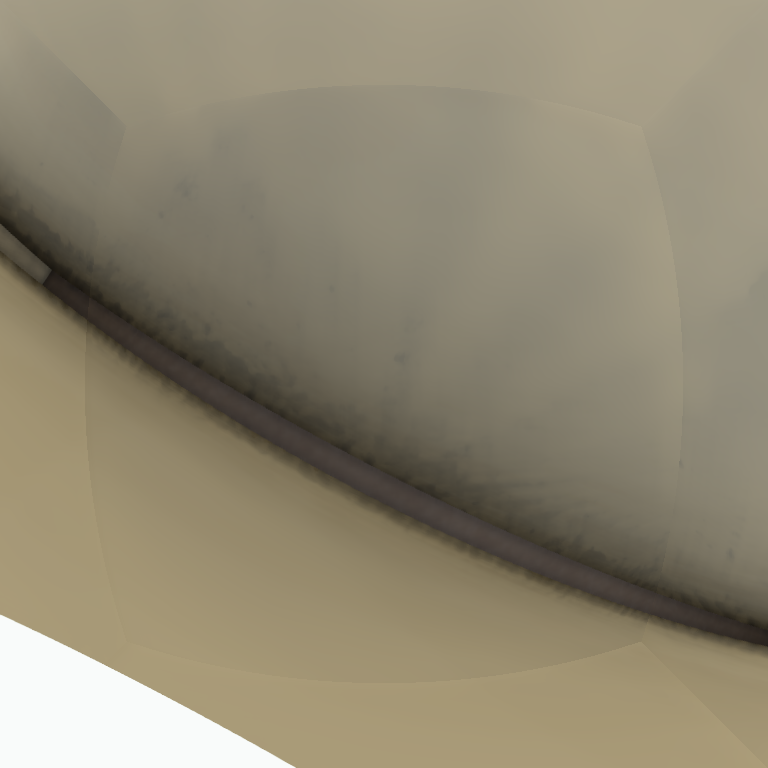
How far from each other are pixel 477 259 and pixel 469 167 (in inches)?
1.21

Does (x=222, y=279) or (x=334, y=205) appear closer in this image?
(x=334, y=205)

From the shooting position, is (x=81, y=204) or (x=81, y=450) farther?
(x=81, y=204)

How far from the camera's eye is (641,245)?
6.4cm

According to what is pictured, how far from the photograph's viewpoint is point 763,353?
62mm

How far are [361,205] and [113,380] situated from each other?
0.10 m

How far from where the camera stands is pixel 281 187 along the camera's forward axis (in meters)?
0.11

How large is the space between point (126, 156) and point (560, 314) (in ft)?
0.62

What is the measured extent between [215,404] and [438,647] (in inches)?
46.12

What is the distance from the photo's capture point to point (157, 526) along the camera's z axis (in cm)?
3.0

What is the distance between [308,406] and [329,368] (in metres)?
0.28

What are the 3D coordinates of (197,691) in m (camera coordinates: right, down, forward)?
(-0.009, 0.015, 0.012)

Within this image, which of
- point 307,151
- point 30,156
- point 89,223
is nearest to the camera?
point 307,151

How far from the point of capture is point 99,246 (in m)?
0.31

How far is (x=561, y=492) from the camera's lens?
0.29 meters

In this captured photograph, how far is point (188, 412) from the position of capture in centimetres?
20.4

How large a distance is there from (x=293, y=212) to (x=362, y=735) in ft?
0.44

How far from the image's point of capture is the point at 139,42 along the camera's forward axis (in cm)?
6.1

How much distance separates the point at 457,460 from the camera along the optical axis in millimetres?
373

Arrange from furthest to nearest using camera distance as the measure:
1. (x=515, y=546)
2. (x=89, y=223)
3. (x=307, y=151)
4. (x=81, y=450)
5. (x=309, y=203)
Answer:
(x=515, y=546), (x=89, y=223), (x=309, y=203), (x=307, y=151), (x=81, y=450)

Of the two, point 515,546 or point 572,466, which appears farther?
point 515,546

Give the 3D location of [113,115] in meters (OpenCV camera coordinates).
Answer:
(-0.107, -0.106, 0.097)

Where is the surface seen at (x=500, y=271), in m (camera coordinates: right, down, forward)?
(0.032, -0.031, 0.098)
